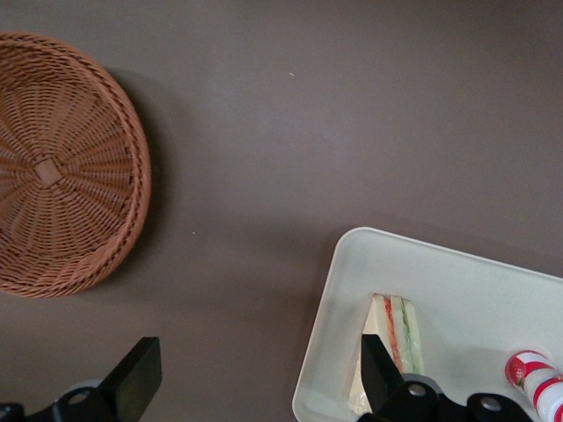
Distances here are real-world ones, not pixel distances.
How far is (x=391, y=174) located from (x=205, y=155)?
0.724ft

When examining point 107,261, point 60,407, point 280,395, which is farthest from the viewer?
point 280,395

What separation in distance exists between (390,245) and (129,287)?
1.085ft

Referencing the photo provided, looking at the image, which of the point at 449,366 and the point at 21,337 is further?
the point at 21,337

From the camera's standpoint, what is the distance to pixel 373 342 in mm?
135

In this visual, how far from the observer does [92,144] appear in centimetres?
40.8

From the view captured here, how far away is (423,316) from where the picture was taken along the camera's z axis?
40.8cm

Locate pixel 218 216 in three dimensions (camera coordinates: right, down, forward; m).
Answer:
(-0.080, 0.001, 0.417)

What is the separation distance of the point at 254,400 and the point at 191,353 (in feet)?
0.334

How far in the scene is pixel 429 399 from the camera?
0.097m

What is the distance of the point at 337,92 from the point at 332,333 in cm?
28.8

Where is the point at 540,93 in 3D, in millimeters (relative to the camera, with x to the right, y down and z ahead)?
(281, -134, 371)

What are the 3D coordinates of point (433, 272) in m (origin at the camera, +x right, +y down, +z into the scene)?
(0.176, 0.066, 0.401)

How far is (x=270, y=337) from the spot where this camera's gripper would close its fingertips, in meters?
0.284

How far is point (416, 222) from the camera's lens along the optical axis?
1.305 feet

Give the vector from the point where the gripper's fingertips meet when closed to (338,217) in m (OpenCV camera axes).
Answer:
(0.076, -0.050, 0.242)

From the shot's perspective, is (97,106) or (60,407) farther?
(97,106)

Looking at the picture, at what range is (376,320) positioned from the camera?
39.0 centimetres

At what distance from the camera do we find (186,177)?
41.5 cm

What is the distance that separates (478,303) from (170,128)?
16.65 inches

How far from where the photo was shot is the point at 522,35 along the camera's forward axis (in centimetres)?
36.7

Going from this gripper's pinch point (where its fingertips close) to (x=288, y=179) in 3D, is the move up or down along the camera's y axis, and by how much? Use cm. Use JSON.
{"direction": "up", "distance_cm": 9.5}

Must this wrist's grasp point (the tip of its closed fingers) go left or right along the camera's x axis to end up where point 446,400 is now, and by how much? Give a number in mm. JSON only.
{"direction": "right", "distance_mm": 61}

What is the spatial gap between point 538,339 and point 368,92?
35.1 centimetres

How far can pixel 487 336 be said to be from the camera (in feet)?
1.325

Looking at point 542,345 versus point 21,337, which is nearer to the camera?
point 542,345

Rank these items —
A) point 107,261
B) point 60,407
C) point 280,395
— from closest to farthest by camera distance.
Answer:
1. point 60,407
2. point 107,261
3. point 280,395
